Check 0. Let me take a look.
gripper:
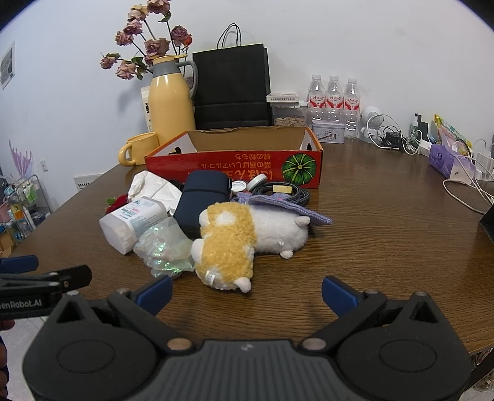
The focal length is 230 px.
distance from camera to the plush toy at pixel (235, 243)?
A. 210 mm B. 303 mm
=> A. 210 mm
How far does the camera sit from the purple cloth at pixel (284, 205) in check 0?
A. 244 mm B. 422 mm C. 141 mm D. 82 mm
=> A. 244 mm
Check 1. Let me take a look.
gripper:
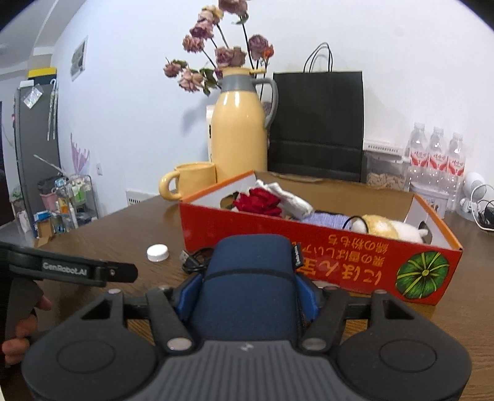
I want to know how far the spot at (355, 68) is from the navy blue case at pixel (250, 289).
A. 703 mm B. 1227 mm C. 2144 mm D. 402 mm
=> A. 703 mm
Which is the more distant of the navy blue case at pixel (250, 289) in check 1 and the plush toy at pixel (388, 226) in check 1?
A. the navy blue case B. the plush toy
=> B. the plush toy
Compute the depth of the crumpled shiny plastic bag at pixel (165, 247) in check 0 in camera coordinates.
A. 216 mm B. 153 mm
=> A. 216 mm
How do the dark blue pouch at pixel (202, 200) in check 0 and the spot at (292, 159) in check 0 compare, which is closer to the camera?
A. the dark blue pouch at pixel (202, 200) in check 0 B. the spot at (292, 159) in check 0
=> A. the dark blue pouch at pixel (202, 200) in check 0
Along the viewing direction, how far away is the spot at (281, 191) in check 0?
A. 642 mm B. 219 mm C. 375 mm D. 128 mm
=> C. 375 mm
